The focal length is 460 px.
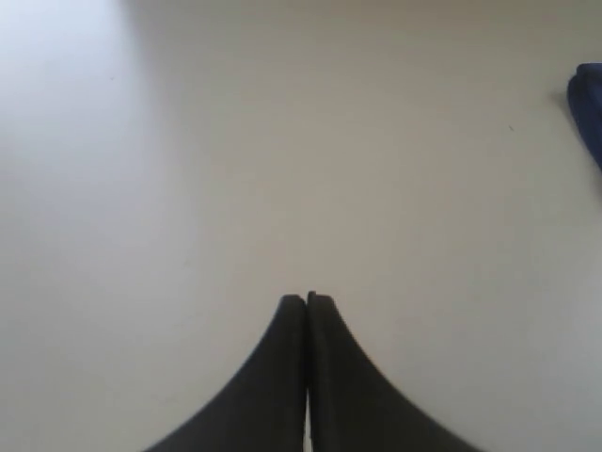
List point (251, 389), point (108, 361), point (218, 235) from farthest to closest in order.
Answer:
1. point (218, 235)
2. point (108, 361)
3. point (251, 389)

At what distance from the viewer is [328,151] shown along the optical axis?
357 millimetres

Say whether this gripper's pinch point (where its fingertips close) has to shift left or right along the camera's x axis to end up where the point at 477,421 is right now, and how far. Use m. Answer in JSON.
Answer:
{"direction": "right", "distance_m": 0.078}

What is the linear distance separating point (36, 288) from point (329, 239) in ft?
0.548

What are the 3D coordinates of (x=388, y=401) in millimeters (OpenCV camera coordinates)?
(14, 30, 72)

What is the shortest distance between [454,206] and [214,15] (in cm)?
38.3

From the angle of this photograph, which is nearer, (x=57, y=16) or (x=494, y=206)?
(x=494, y=206)

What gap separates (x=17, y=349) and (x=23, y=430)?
43mm

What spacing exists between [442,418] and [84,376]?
16.6cm

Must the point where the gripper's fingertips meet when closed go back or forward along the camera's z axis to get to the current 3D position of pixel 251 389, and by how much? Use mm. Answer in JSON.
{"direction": "back", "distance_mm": 44}

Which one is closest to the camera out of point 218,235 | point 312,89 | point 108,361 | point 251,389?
point 251,389

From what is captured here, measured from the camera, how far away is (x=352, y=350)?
0.290 ft

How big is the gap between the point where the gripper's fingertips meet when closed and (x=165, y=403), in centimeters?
12.4

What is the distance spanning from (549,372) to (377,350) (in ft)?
0.273

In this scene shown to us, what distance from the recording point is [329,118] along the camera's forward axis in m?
0.392

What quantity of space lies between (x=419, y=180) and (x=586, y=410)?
17.0cm

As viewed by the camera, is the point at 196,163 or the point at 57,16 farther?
the point at 57,16

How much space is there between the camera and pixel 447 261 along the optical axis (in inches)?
10.95

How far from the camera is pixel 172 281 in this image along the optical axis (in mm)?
261

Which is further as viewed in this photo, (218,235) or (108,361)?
(218,235)

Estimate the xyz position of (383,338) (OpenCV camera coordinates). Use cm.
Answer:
(4.3, 6.8, 23.8)

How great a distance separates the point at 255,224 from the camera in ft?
0.971

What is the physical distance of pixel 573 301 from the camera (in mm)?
260

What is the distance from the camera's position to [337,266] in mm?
273

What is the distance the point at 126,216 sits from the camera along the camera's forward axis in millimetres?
298

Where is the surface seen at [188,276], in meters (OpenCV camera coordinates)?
(-0.063, 0.040, 0.264)

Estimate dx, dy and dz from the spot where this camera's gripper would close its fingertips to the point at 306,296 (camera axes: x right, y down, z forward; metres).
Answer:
(0.002, 0.018, 0.136)
